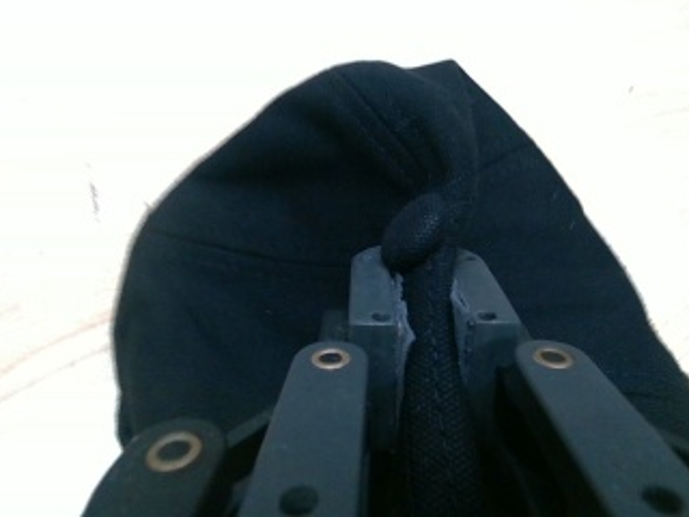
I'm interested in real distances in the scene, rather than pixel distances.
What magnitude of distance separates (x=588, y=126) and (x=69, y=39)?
0.278 meters

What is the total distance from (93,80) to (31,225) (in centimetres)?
8.7

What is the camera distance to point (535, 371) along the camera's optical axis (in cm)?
6.8

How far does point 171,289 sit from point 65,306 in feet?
0.159

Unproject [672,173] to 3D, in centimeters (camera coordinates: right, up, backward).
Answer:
(15.8, 4.1, -21.7)

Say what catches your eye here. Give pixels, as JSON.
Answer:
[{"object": "black cap", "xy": [339, 227]}]

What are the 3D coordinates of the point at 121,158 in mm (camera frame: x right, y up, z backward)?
(-102, 46, -219)

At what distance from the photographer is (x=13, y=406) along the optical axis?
0.168 meters

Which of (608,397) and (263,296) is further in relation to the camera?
(263,296)

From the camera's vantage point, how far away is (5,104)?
235mm

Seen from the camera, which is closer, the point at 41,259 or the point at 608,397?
the point at 608,397

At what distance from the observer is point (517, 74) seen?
247 mm

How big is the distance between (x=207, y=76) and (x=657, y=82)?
0.241m

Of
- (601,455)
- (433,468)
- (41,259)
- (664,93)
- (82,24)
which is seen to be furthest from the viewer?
(82,24)

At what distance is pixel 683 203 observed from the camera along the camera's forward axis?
209mm

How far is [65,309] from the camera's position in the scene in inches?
7.28

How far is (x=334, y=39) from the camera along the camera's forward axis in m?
0.259

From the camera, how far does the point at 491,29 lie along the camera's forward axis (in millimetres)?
264
